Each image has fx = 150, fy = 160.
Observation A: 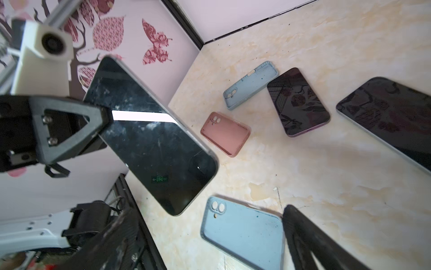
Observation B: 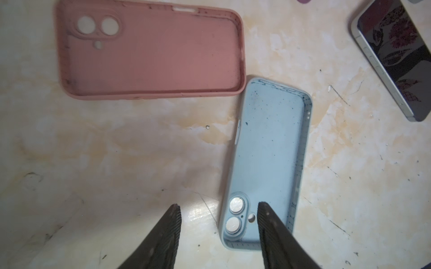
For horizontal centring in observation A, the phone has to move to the left.
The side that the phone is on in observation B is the right.
